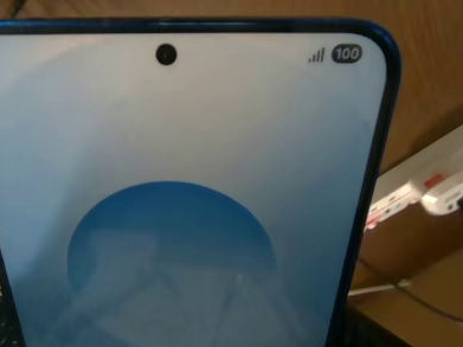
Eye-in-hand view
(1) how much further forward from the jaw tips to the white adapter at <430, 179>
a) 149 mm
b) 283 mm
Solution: b) 283 mm
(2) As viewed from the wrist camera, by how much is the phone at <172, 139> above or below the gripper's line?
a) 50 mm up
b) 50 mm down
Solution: a) 50 mm up
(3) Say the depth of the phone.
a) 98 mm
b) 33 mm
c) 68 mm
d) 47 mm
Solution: c) 68 mm
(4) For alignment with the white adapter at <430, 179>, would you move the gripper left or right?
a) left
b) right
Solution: b) right
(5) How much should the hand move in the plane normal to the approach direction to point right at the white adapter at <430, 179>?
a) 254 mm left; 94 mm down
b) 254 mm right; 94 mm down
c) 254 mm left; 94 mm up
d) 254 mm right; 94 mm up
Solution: b) 254 mm right; 94 mm down
